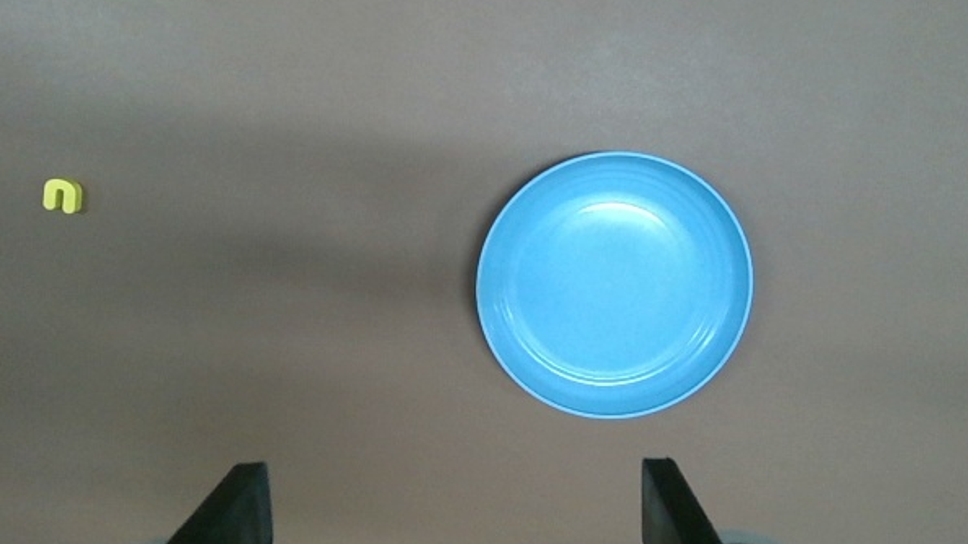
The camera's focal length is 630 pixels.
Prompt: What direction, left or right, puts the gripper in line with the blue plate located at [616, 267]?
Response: Right

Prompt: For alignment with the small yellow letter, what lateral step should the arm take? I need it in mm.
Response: 312 millimeters left

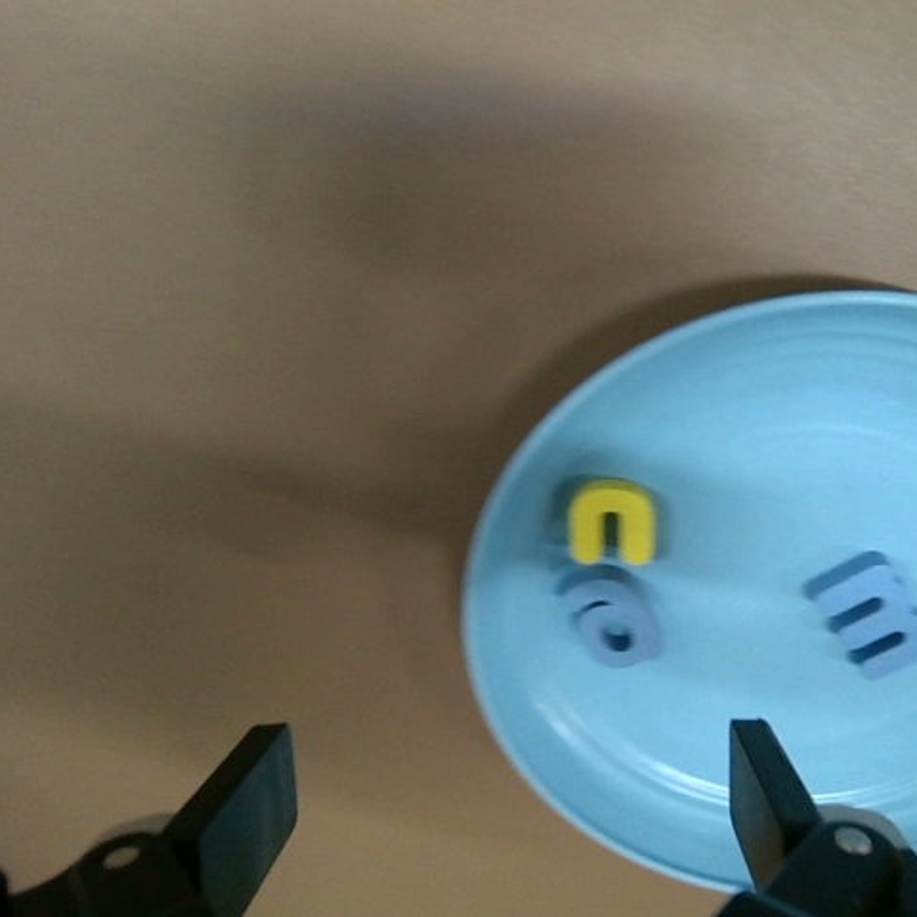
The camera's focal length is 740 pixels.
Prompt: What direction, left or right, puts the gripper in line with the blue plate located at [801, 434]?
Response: Right

